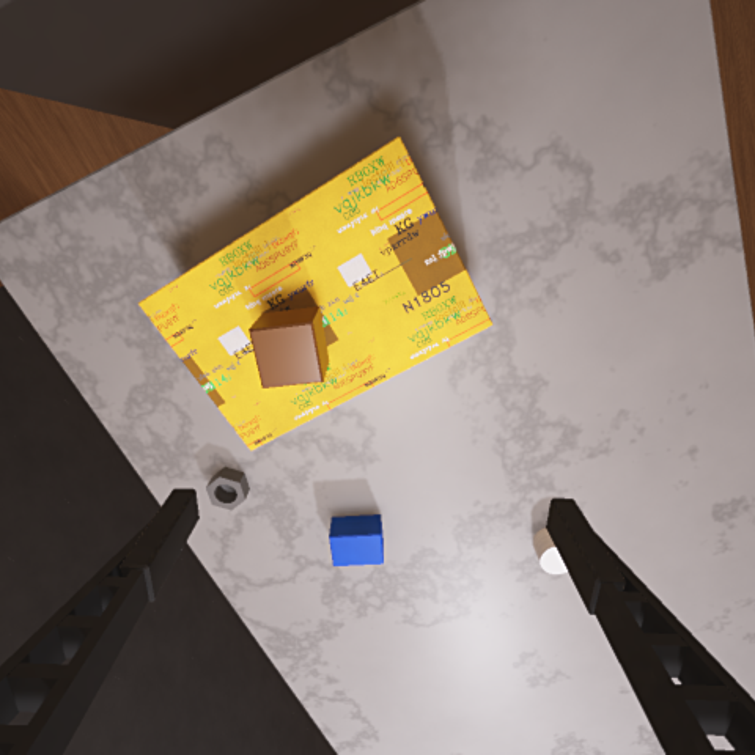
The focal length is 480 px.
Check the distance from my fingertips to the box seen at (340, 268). approx. 7.4 inches
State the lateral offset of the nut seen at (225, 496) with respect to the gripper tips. 5.5 inches left
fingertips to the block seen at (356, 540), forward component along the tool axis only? approx. 9.4 inches
